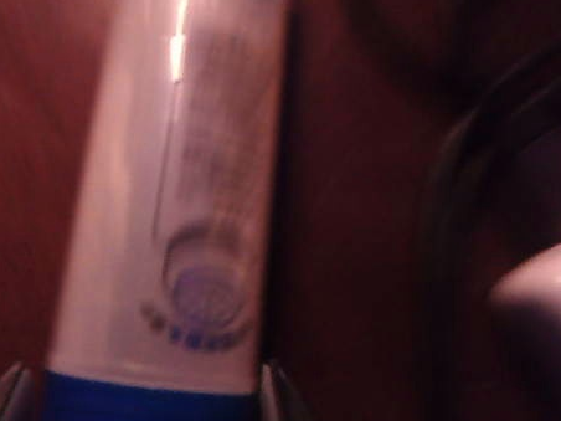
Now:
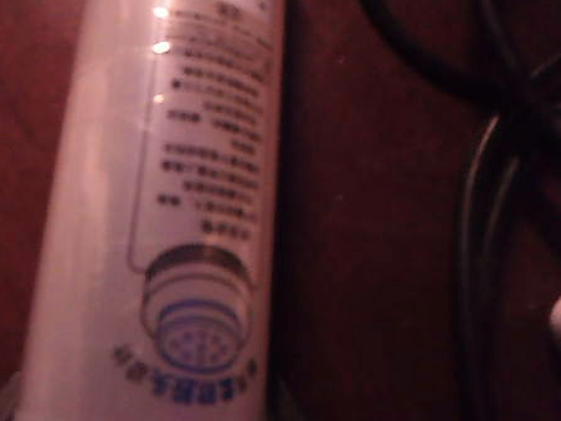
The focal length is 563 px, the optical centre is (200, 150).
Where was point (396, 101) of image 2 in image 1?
[381, 97]
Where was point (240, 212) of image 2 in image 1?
[245, 195]
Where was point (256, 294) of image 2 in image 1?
[255, 266]
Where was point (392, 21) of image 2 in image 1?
[379, 25]
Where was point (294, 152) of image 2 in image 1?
[290, 142]
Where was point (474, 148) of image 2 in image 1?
[447, 140]
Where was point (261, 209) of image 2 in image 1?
[262, 193]
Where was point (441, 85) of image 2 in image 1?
[421, 83]
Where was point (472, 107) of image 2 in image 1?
[447, 103]
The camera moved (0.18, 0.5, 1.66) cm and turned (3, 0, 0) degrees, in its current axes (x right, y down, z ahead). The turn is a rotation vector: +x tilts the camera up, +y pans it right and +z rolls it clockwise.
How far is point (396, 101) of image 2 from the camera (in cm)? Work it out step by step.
In image 1: (381, 97)
Lens distortion: small
Without the rotation = (381, 97) rotated by (-3, 0, 0) degrees = (380, 127)
Parallax in y = 127 - 101 = 26 px
Pixels from centre = 127 - 150 = -23 px
Depth = (focal length · move down - pixels from centre · move ahead) / parallax = (563 · 0.5 - (-23) · 1.66) / 26 = (281.5 - (-38.18)) / 26 = 319.68 / 26 = 12.3 cm
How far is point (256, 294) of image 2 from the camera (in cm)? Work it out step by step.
In image 1: (255, 266)
Lens distortion: small
Without the rotation = (255, 266) rotated by (-3, 0, 0) degrees = (256, 297)
Parallax in y = 297 - 294 = 3 px, too small to triangulate
Depth ≈ 8.3 cm
